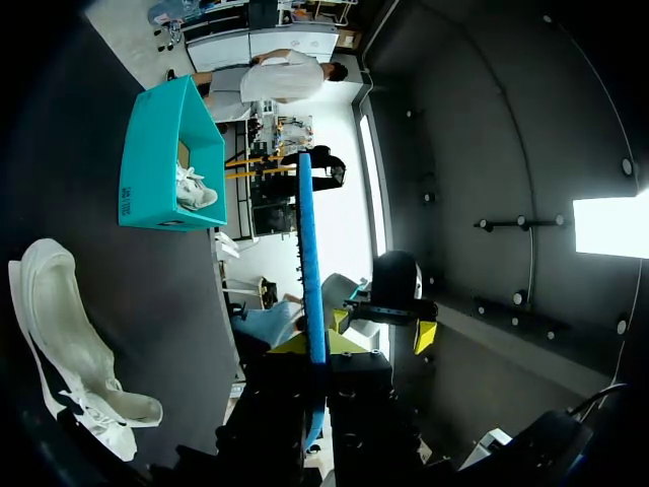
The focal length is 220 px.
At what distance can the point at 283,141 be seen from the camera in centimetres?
305.9

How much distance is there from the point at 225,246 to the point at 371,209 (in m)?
2.278

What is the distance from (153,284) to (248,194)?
7.677 feet

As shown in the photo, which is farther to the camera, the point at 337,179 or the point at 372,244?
the point at 372,244

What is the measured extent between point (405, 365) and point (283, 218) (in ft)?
10.944

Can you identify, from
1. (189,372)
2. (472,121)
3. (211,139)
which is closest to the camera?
(189,372)

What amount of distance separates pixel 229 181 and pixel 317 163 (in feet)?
4.855

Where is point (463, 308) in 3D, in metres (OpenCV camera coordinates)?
(1.730, 0.737, 2.134)

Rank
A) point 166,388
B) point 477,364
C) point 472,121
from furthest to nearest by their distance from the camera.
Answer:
point 477,364 → point 472,121 → point 166,388

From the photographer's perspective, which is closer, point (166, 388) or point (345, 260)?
point (166, 388)

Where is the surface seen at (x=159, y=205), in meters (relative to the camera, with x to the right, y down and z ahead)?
(-0.266, -0.071, 0.271)

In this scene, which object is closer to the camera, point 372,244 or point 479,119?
point 479,119

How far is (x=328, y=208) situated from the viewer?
326.4 cm

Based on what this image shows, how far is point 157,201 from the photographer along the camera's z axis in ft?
0.886

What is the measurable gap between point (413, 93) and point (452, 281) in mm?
3081

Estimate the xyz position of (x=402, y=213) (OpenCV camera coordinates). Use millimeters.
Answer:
(1237, -545, 3144)

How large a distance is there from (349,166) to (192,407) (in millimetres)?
3543

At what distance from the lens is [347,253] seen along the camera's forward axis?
11.028 ft

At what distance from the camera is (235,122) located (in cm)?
284.8

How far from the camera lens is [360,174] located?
3390mm

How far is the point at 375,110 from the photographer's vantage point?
2962 mm

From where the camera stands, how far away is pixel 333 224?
3.290 m

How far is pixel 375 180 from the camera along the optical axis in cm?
298.8
